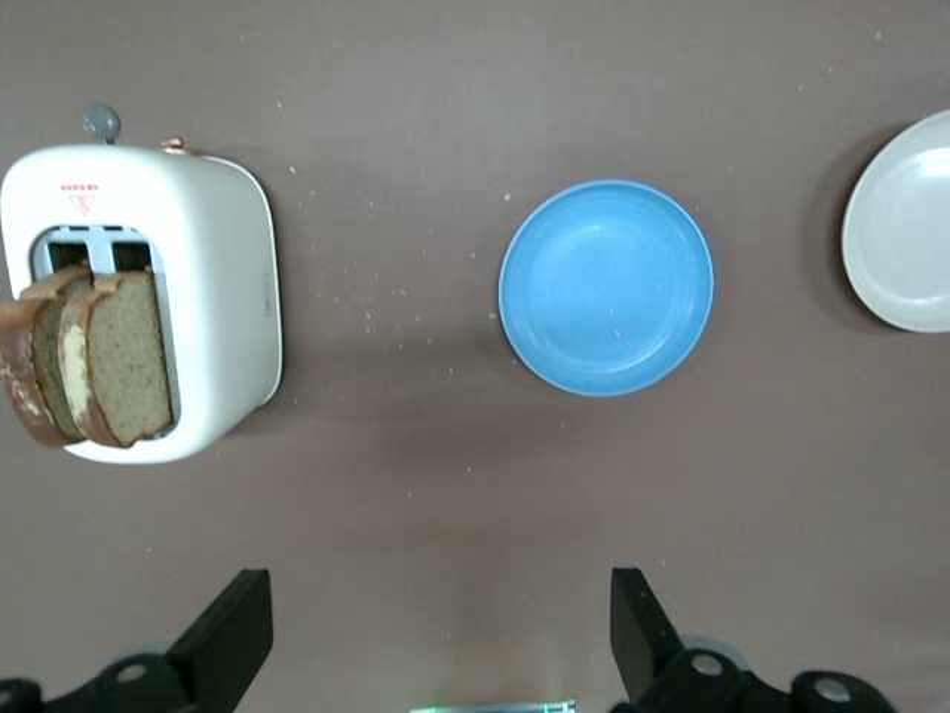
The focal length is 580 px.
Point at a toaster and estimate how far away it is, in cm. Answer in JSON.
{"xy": [169, 211], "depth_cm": 37.4}
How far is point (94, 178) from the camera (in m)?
0.364
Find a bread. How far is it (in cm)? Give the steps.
Location: (110, 327)
Endpoints: (100, 278), (124, 446)
Span in pixels = √((124 - 100)² + (446 - 278)²) = 170 px
Real span ≈ 10.6 cm
Distance from the camera = focal length · real span / span in pixels = 580 · 10.6 / 170 = 36.2 cm
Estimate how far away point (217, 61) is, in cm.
49.3
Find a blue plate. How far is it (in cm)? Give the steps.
Location: (604, 288)
Endpoints: (499, 288), (713, 288)
Span in pixels = 713 - 499 = 214 px
Real span ≈ 19.8 cm
Distance from the camera = focal length · real span / span in pixels = 580 · 19.8 / 214 = 53.7 cm
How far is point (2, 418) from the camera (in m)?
0.575
